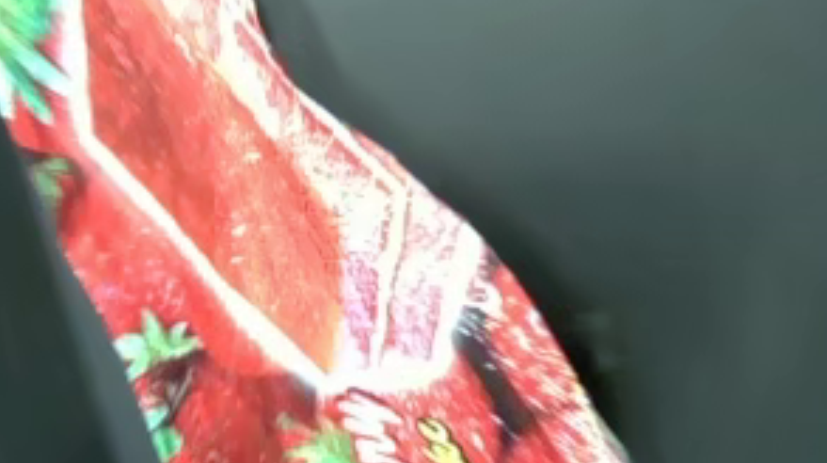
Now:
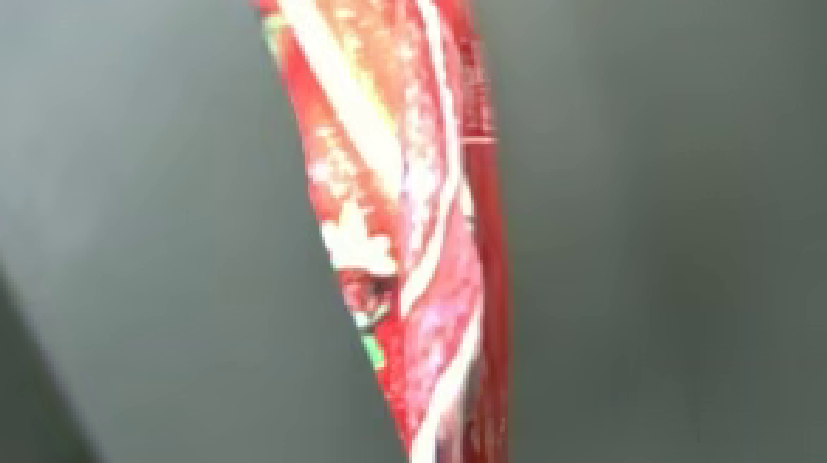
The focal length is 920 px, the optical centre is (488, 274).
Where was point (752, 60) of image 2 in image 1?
out of view
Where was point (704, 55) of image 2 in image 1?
out of view
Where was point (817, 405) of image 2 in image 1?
out of view
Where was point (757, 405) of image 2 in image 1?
out of view
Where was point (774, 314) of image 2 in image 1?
out of view
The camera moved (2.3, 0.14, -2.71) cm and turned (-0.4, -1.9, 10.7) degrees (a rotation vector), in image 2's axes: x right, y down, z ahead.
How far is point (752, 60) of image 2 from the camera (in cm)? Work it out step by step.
Same point in image 1: out of view, so can't triangulate
Depth: about 13.8 cm
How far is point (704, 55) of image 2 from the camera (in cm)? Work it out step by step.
Same point in image 1: out of view, so can't triangulate
Depth: about 13.8 cm
